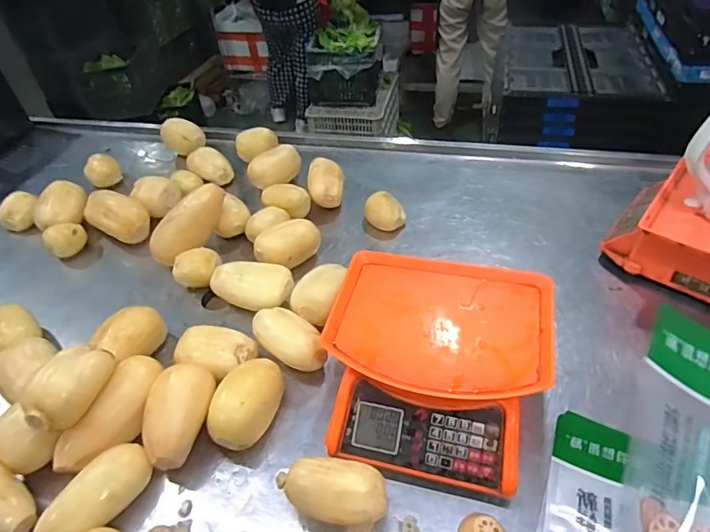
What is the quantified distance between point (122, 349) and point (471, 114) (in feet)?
7.114

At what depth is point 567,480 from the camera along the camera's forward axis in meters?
0.580

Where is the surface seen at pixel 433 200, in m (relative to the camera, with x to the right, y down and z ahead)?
(0.167, -0.139, 1.007)

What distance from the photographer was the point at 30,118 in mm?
1310

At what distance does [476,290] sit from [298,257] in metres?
0.336

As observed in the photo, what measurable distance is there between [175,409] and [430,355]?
1.084 feet

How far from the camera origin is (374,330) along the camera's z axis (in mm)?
637

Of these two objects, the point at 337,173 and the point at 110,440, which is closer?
the point at 110,440

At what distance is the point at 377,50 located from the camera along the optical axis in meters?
2.230

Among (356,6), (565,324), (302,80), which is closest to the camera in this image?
(565,324)

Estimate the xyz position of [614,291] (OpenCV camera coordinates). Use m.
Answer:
(0.431, 0.042, 0.787)

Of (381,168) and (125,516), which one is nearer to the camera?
(125,516)

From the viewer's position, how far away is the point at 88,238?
99.0 centimetres

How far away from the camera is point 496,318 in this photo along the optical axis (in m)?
0.634

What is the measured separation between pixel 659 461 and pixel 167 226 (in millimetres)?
811

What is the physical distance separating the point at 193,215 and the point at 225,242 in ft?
0.362

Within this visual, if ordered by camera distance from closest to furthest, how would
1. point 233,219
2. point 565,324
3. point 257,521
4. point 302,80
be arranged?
point 257,521 < point 565,324 < point 233,219 < point 302,80

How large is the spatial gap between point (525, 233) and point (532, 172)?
18.0 centimetres

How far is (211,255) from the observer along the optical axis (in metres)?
0.853

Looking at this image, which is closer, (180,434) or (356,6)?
(180,434)

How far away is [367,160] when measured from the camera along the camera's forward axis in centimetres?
115.6

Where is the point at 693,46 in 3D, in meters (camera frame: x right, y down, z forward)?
(0.791, -0.511, 1.103)

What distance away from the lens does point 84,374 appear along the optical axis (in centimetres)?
60.6
